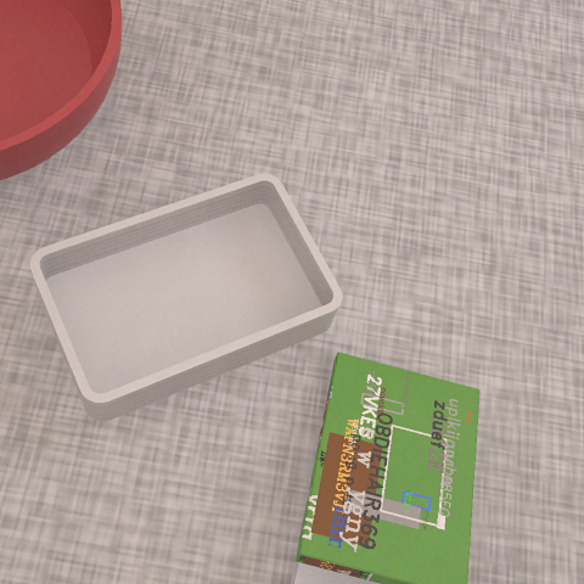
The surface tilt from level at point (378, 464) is 11°.
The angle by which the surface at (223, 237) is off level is 0°.
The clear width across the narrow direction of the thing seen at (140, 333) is 6 cm.
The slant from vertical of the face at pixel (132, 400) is 0°.
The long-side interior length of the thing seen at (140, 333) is 10 cm.
